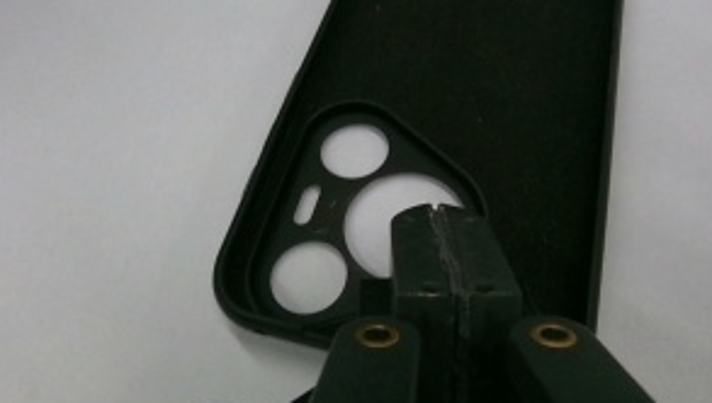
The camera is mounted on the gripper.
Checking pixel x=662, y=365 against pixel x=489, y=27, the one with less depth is pixel x=662, y=365.
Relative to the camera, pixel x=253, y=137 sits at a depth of 14.5 cm.
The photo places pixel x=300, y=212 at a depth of 13.1 cm.
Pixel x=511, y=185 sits 12.7 cm from the camera.
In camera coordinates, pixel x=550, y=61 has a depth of 14.5 cm.
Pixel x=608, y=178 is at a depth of 12.4 cm.
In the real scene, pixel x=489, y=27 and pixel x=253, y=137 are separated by 7.5 cm, point to point.
